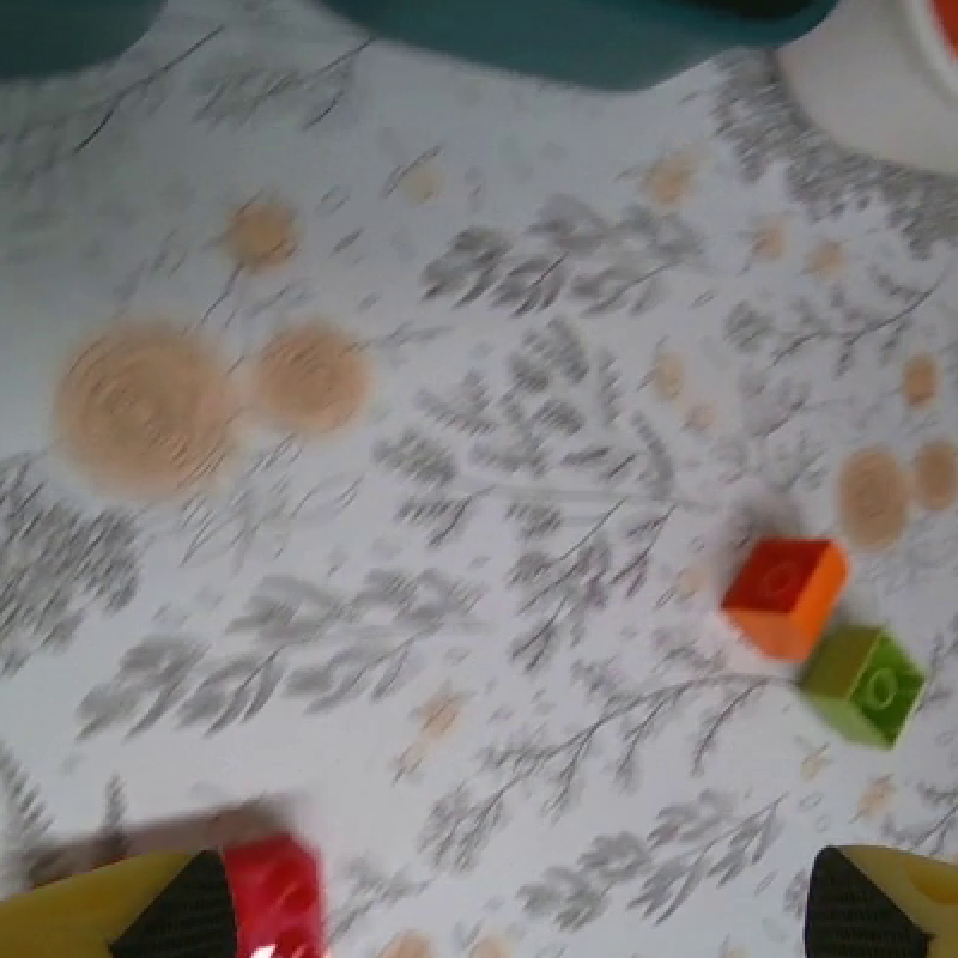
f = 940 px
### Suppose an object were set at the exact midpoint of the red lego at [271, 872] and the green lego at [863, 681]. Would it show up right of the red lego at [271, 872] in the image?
yes

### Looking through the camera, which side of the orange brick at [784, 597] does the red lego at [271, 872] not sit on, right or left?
right

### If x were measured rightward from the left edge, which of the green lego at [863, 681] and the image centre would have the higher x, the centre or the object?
the object

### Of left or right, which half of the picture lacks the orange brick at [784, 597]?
left

